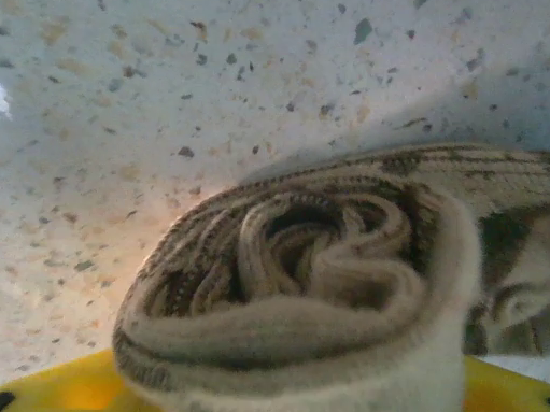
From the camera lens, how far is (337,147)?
3.53 inches

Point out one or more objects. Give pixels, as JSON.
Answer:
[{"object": "argyle sock", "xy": [304, 274]}]

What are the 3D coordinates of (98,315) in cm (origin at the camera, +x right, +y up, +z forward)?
(-4.2, -2.6, 10.0)

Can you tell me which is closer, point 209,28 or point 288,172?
point 209,28

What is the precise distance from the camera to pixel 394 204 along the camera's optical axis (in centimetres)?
7.5

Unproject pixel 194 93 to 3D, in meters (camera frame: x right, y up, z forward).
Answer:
(-0.014, 0.020, 0.075)

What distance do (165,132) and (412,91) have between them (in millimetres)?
51

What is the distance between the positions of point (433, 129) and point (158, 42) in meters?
0.061

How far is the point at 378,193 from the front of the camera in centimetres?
7.7

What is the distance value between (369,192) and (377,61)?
1.00 inches

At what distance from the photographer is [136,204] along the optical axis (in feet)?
0.280

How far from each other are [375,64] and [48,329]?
0.094 metres

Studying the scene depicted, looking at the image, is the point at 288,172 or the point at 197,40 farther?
the point at 288,172

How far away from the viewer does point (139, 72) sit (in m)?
0.070

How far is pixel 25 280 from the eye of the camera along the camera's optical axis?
0.089 metres

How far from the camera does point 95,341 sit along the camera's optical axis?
10.5 centimetres

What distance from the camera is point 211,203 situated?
0.087 metres
